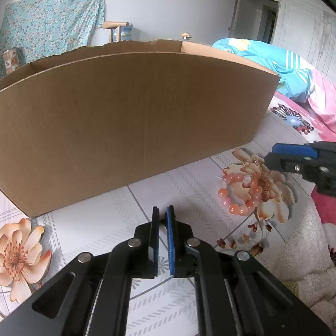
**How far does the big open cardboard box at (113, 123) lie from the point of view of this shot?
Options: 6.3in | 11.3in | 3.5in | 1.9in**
3.5in

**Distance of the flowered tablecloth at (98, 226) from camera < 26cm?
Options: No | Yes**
Yes

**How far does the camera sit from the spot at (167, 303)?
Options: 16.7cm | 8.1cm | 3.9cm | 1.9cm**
8.1cm

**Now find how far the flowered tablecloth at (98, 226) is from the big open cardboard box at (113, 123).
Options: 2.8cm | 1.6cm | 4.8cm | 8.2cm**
8.2cm

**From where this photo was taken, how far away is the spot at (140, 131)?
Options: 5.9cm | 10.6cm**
10.6cm

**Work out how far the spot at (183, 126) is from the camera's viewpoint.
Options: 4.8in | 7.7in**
4.8in

